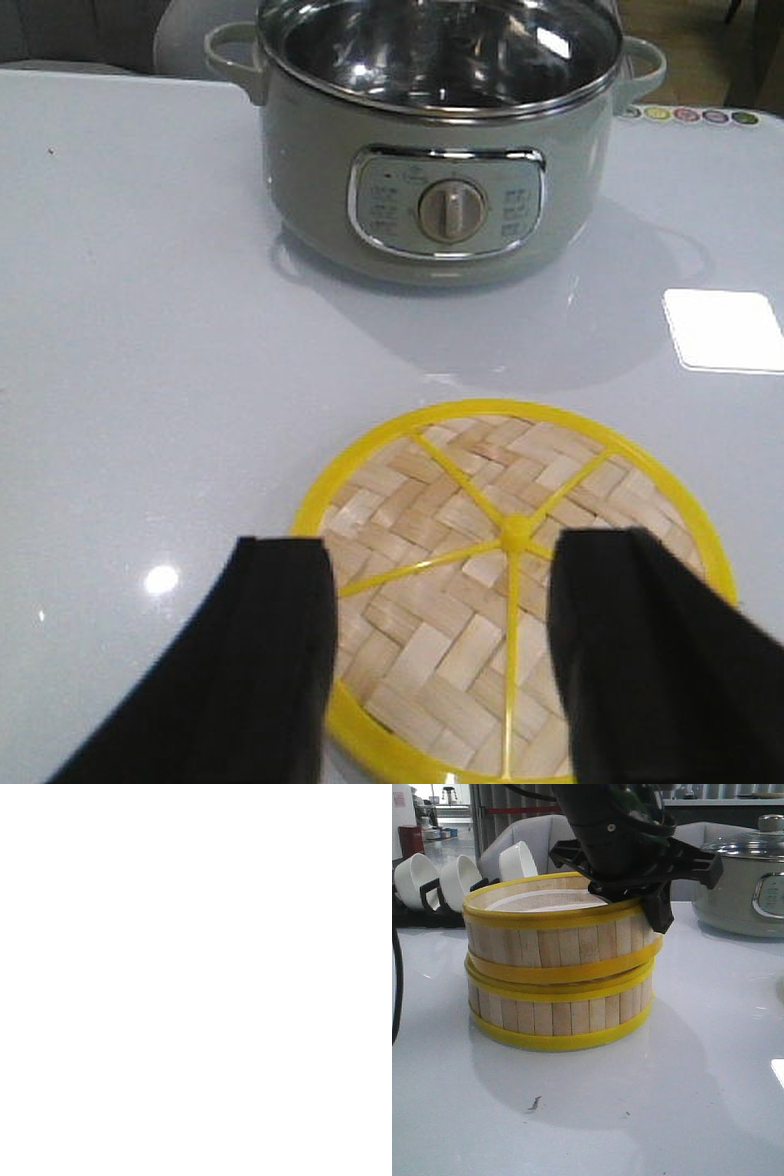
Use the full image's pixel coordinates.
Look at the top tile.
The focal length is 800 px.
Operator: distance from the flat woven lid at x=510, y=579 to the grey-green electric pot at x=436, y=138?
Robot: I get 24.6 centimetres.
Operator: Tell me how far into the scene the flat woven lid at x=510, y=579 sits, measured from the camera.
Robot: It's 36.5 centimetres away.
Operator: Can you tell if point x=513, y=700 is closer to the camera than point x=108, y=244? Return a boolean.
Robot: true
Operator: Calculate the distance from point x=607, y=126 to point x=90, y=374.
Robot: About 35.9 centimetres apart.
